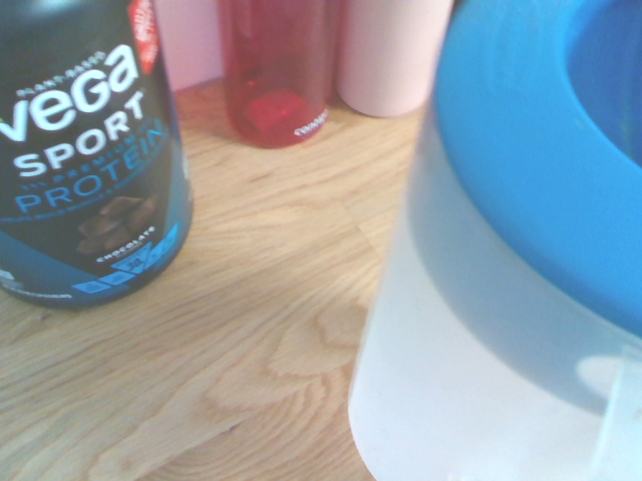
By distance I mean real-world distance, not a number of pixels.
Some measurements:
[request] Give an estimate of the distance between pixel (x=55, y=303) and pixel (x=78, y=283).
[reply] 2.7 cm
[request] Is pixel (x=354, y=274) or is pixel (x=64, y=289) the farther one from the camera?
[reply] Pixel (x=354, y=274)
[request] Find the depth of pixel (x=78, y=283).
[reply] 32.0 cm
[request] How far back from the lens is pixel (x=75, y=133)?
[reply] 24.1 cm
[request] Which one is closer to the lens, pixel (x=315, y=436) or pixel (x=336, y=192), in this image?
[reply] Pixel (x=315, y=436)
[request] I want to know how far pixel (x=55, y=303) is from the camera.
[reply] 33.5 cm
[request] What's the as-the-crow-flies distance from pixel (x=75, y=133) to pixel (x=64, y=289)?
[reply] 11.3 cm
